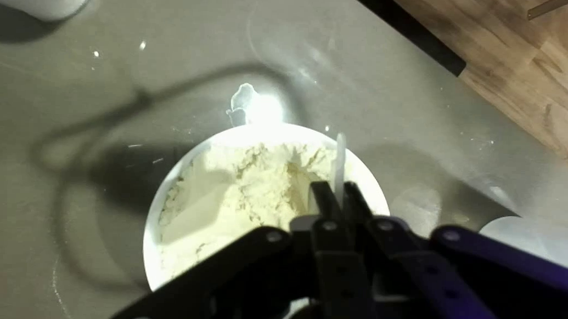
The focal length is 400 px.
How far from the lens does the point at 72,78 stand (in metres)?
0.306

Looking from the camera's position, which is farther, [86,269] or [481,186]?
[481,186]

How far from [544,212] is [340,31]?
0.237 metres

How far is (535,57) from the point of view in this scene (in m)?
1.359

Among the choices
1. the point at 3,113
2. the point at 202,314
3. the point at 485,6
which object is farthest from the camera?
the point at 485,6

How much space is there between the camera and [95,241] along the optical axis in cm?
31.3

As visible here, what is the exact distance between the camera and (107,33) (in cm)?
30.7

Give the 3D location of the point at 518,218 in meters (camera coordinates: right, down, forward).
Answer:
(0.198, 0.050, 0.349)

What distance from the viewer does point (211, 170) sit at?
253 mm

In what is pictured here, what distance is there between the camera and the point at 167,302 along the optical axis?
9.1 cm

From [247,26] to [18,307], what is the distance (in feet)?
0.947

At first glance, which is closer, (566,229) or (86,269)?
(86,269)

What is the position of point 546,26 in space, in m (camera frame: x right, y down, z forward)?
(0.843, -0.429, 1.355)

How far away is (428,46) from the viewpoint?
4.023ft

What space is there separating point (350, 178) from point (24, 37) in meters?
0.264

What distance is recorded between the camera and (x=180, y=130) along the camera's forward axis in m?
0.318

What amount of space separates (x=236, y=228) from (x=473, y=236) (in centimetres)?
16.4

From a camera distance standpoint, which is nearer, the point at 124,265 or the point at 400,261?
the point at 400,261

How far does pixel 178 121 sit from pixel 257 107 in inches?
2.52

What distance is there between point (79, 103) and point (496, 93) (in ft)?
4.450

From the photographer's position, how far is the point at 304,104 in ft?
1.082

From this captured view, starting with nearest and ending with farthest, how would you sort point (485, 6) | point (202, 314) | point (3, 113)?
1. point (202, 314)
2. point (3, 113)
3. point (485, 6)

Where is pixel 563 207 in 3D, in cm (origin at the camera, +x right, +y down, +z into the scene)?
(24.4, 4.2, 36.3)
